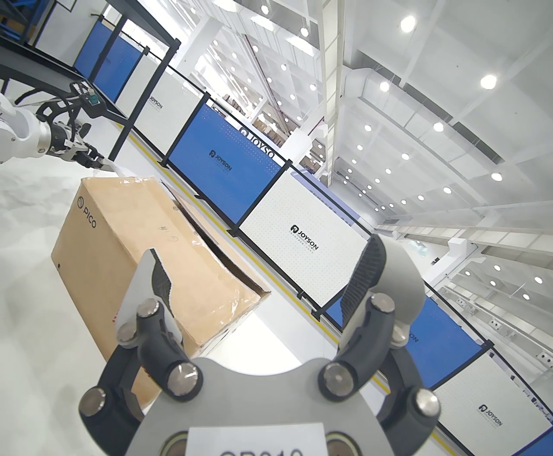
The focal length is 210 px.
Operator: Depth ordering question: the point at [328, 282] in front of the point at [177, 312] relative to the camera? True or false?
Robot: False.
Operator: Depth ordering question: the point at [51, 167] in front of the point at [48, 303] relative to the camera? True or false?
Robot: False.
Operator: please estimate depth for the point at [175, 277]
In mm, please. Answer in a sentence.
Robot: It's 271 millimeters away.
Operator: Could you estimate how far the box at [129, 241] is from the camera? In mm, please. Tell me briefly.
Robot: Around 274 millimeters.
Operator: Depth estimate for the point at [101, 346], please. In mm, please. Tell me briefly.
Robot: Roughly 296 millimeters.
